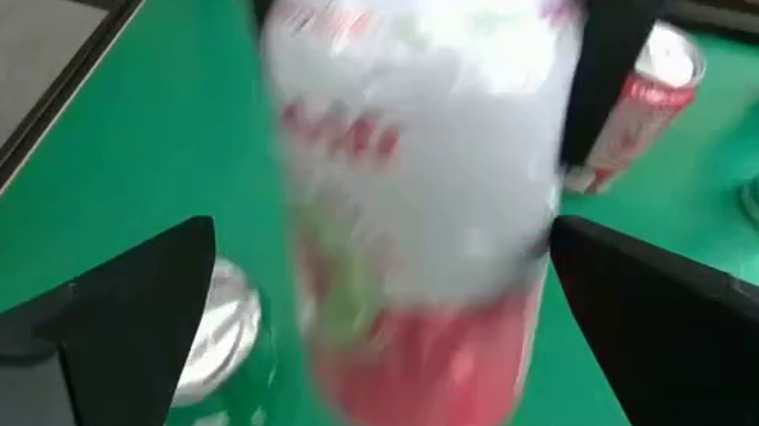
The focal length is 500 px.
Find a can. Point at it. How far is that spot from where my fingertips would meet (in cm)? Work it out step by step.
Where the fingertips would meet: at (395, 241), depth ≈ 10.9 cm
Can: at (669, 69), depth ≈ 29.7 cm
Forward = object depth − fingertip depth = 29.7 − 10.9 = 18.8 cm
Right of the fingertips ≈ 18.2 cm
Down from the fingertips ≈ -7.0 cm
Distance = √(forward² + right² + down²) = √(18.8² + 18.2² + (-7.0)²) = 27.1 cm
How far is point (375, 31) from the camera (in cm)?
7.7
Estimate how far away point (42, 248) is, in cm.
32.4
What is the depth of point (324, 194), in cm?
9.5
